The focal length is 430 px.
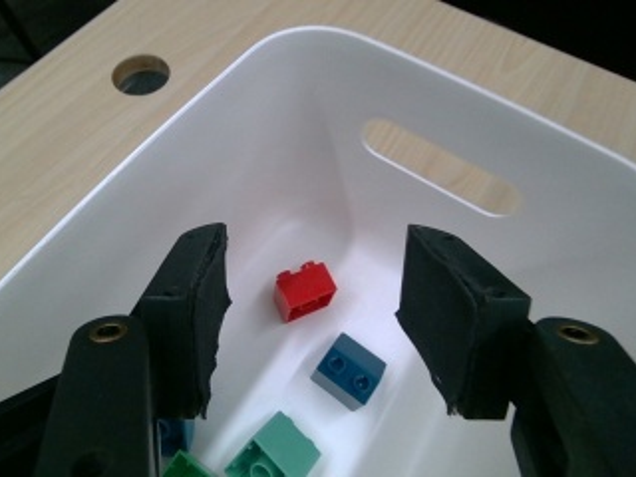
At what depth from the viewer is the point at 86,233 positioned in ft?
0.467

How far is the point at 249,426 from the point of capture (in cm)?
24.2

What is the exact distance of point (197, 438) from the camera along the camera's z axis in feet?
0.770

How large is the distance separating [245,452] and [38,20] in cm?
153.0

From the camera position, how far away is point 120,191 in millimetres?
147

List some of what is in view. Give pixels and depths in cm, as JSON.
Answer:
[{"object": "red brick", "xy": [305, 289], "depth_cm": 25.2}, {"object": "blue brick", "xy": [348, 370], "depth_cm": 23.5}]

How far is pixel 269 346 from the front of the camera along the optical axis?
0.862ft

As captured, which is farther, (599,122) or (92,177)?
(599,122)

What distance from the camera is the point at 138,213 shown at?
0.537ft

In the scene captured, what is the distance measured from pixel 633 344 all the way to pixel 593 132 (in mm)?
284

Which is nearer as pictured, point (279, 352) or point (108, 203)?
point (108, 203)

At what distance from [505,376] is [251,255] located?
22.9 cm

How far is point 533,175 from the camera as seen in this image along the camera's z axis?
19.2 cm

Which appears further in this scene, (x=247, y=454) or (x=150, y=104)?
(x=150, y=104)

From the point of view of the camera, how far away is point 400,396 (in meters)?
0.260

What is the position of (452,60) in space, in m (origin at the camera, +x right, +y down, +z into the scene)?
(0.121, -0.162, 0.404)

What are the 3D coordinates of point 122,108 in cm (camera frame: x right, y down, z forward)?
(-16.1, -10.7, 34.0)

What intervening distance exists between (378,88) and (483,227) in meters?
0.090
